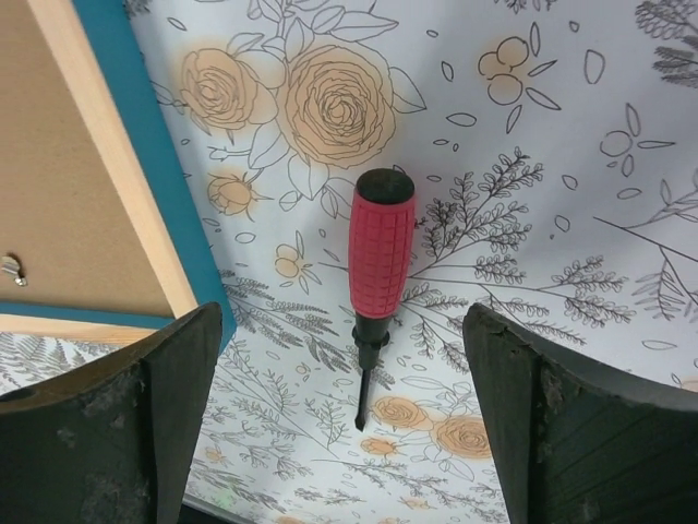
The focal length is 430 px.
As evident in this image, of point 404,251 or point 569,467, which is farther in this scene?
point 404,251

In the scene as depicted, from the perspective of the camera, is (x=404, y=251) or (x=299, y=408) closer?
(x=404, y=251)

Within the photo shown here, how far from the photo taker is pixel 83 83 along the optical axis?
129 mm

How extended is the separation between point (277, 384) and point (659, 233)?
0.189 meters

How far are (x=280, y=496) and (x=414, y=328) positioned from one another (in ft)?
0.724

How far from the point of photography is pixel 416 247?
0.533ft

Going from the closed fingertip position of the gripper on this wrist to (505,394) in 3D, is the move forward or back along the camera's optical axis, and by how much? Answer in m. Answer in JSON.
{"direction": "back", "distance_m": 0.037}

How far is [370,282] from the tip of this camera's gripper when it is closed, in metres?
0.015

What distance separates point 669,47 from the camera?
0.108 meters

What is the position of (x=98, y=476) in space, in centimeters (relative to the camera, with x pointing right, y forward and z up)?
(-4.5, 7.6, -3.8)

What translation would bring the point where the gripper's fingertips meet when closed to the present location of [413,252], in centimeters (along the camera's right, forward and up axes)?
(2.8, 1.5, 2.2)

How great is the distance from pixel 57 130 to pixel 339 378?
16.3cm

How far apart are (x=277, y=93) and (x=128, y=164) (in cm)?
5.6

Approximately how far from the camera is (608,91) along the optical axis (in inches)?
4.61

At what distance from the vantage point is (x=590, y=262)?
0.150 metres

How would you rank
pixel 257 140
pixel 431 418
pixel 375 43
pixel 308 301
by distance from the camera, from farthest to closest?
pixel 431 418, pixel 308 301, pixel 257 140, pixel 375 43

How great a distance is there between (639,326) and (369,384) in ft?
0.398

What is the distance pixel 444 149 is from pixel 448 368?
106 millimetres

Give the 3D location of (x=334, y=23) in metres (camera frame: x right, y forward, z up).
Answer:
(-0.004, 0.122, 0.069)

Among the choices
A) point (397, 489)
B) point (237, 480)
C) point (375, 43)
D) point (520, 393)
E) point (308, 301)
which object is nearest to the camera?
point (520, 393)

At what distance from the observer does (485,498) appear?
0.262m

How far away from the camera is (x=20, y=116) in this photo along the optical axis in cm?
15.5

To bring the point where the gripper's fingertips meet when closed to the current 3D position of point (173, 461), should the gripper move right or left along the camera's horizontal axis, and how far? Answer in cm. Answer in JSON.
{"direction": "left", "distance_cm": 4.2}

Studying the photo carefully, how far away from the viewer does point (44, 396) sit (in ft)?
0.241

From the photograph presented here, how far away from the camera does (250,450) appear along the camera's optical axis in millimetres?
293

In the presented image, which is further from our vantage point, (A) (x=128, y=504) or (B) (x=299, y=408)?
(B) (x=299, y=408)

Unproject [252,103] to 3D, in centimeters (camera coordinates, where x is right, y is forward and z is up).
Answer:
(-3.2, 14.2, 5.4)
